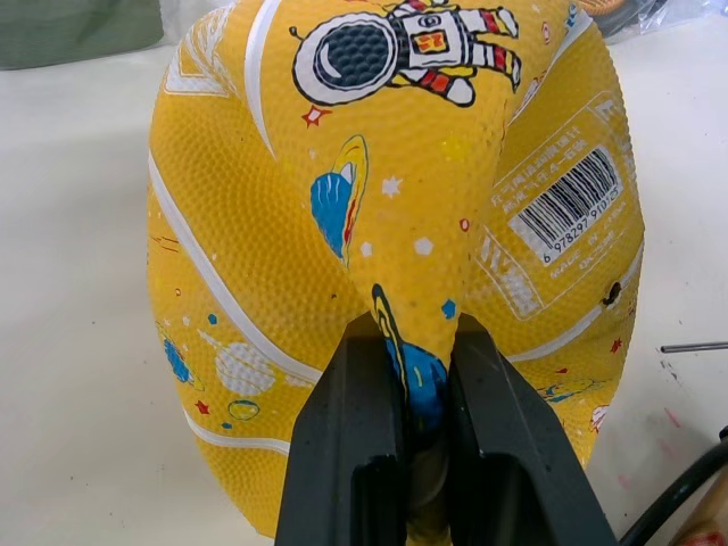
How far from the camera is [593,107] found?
0.359 ft

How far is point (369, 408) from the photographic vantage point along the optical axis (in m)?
0.060

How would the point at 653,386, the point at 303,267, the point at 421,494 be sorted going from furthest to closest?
the point at 653,386 → the point at 303,267 → the point at 421,494

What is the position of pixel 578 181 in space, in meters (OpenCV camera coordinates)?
(0.053, -0.023, 0.110)

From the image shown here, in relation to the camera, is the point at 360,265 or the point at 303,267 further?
the point at 303,267

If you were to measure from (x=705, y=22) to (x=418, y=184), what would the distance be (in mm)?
603

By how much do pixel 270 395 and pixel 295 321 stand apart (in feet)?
0.078

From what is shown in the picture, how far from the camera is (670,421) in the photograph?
226mm

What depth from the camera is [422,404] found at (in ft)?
0.216

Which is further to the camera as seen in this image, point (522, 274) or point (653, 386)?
point (653, 386)

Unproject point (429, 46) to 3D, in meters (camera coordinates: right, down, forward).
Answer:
(0.011, -0.038, 0.074)

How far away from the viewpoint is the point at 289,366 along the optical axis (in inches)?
4.19

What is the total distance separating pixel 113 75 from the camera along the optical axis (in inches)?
10.89

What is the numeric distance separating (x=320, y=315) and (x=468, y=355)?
0.132 ft

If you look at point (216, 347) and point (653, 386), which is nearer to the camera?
point (216, 347)

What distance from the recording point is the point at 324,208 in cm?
7.4

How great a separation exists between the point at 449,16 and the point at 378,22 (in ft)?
0.041

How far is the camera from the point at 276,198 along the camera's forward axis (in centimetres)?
10.2

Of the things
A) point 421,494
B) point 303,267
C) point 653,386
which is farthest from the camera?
point 653,386

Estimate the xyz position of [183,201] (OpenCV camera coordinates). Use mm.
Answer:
(-44, -17, 109)

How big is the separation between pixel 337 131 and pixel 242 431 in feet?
0.281

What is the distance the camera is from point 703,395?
0.237 m

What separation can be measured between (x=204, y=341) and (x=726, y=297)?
31.3 cm
